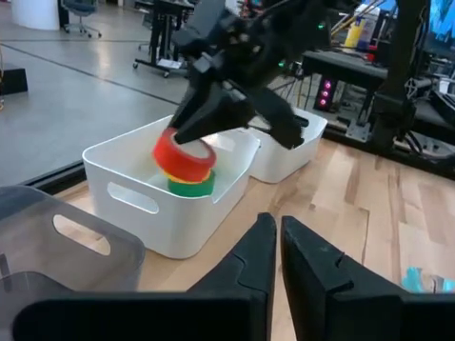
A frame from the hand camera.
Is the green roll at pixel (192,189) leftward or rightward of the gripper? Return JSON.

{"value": "left"}

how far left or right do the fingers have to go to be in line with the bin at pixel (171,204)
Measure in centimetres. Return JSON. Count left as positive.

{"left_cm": 8.3}

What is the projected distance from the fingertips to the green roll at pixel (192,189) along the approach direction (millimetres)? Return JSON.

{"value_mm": 266}

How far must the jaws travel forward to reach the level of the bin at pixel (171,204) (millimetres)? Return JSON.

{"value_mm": 159}

